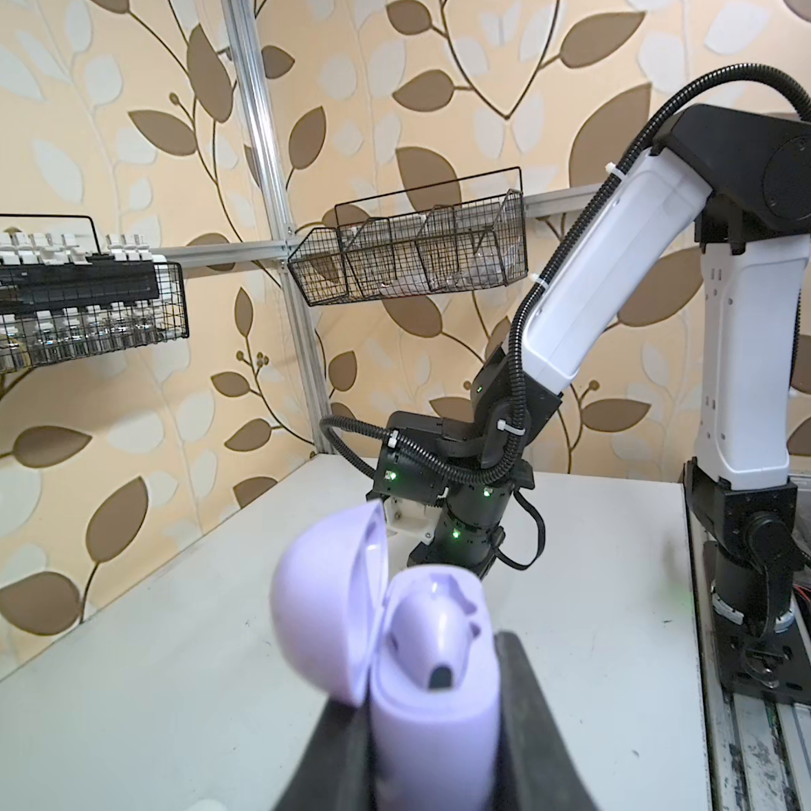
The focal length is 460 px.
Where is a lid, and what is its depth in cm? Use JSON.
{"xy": [330, 577], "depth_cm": 7.0}
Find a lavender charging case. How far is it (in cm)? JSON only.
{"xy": [398, 643], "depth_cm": 7.1}
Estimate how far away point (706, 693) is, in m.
0.40
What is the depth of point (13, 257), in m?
0.42
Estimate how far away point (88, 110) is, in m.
0.63
